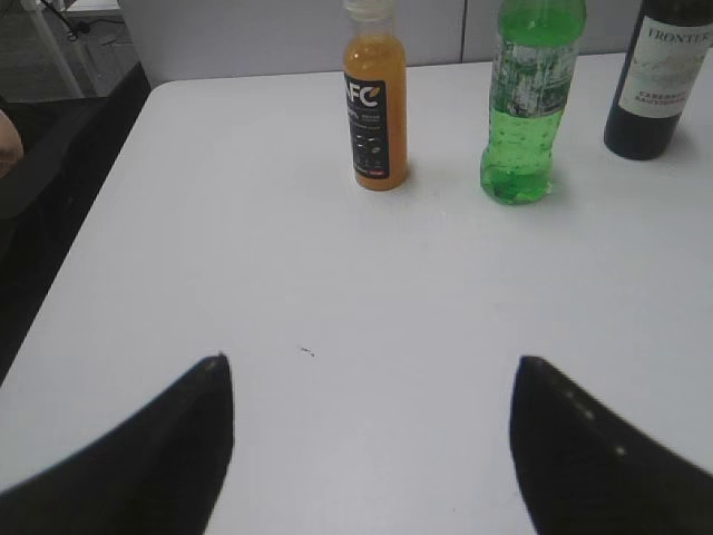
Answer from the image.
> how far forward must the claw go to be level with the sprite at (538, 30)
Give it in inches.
Roughly 12 inches
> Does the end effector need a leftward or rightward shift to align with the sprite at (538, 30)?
Right
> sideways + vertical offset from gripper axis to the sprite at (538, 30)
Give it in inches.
Right 5 inches, then up 3 inches
